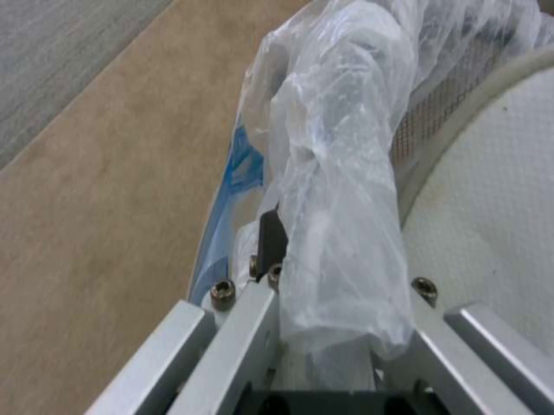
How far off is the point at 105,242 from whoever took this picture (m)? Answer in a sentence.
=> The point at 105,242 sits 0.504 meters from the camera.
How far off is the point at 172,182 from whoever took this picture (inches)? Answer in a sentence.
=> In camera coordinates, the point at 172,182 has a depth of 23.0 inches.
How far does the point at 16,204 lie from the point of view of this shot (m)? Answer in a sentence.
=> The camera is separated from the point at 16,204 by 0.517 meters.
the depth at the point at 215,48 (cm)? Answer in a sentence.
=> The camera is separated from the point at 215,48 by 82.9 centimeters.
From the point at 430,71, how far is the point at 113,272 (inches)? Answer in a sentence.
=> The segment joining the point at 430,71 and the point at 113,272 has a length of 20.2 inches.
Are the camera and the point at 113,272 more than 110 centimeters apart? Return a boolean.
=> False
